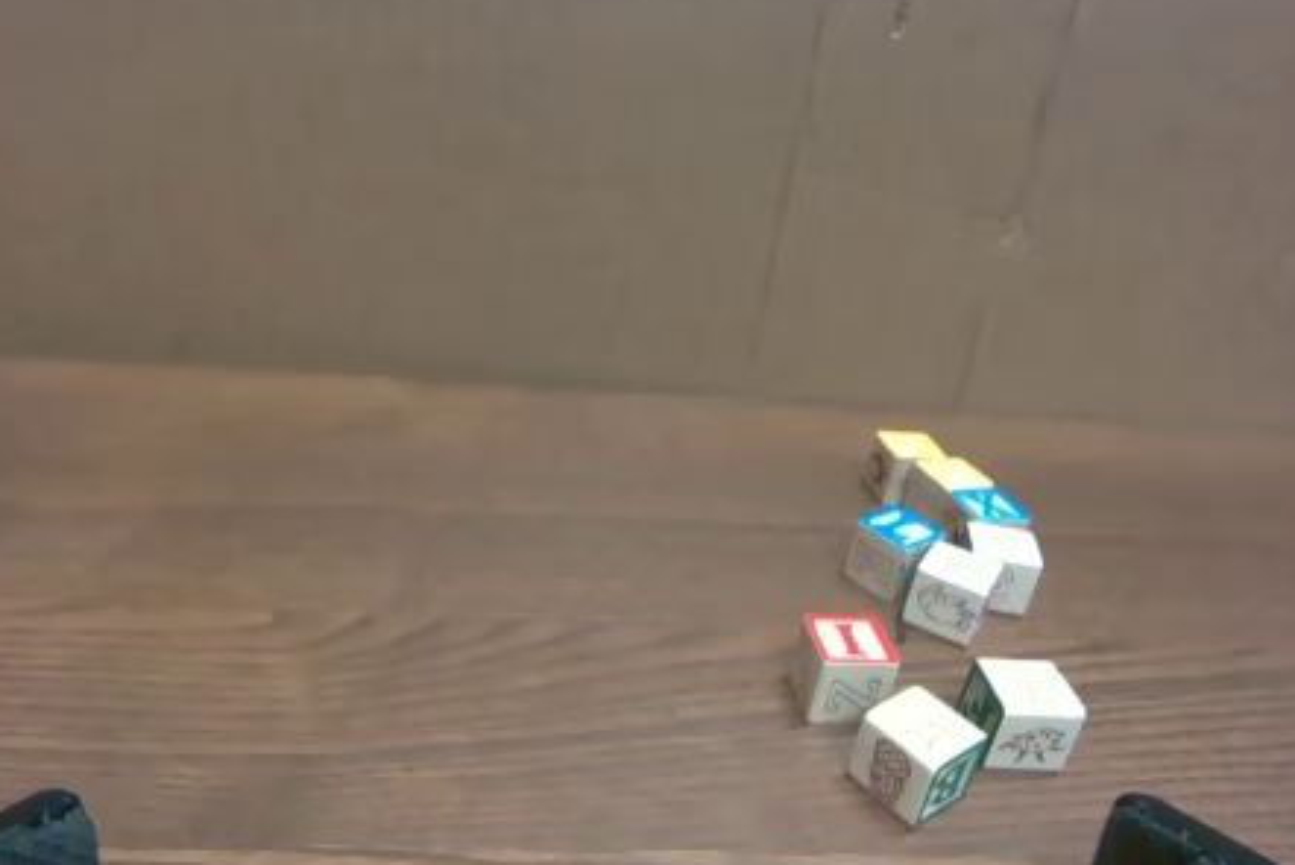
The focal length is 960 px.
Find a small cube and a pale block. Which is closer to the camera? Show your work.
Small cube: pixel (918, 746), depth ≈ 31.3 cm
Pale block: pixel (848, 655), depth ≈ 35.0 cm
Comparison: 31.3 < 35.0
Closer: small cube
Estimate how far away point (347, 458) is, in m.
0.508
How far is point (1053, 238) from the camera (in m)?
0.589
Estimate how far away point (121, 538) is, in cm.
42.7
